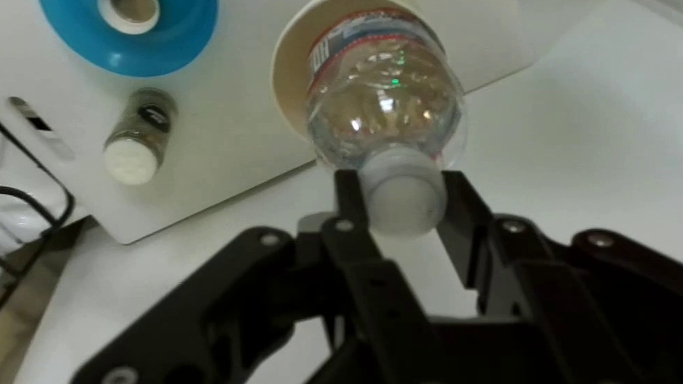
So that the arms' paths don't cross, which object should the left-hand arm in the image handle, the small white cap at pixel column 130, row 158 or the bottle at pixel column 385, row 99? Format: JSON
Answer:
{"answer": "the small white cap"}
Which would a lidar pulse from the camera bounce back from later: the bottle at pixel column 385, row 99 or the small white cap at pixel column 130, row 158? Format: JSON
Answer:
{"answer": "the small white cap"}
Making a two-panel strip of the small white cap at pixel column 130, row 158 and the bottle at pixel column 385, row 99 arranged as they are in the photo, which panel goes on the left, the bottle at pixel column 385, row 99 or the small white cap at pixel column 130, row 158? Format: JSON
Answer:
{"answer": "the small white cap"}
